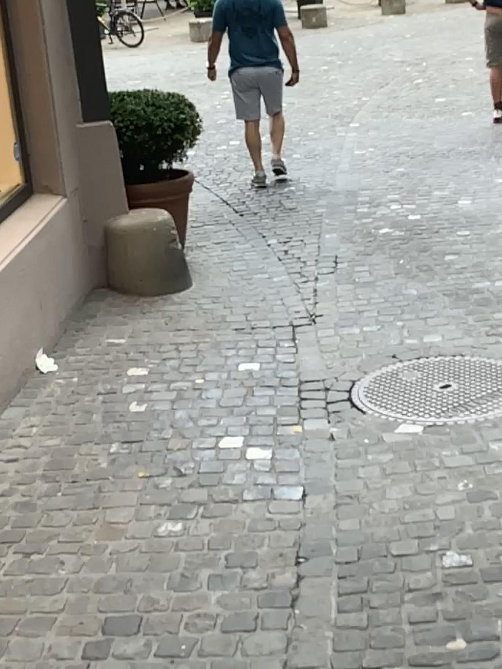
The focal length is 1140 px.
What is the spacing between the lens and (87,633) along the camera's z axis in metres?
2.98

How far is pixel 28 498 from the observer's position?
12.2 ft

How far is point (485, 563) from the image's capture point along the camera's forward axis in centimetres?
311

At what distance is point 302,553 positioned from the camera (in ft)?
10.8

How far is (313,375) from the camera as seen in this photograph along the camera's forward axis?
4.65 meters

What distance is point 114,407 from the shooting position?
444cm

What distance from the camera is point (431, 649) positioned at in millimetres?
2779
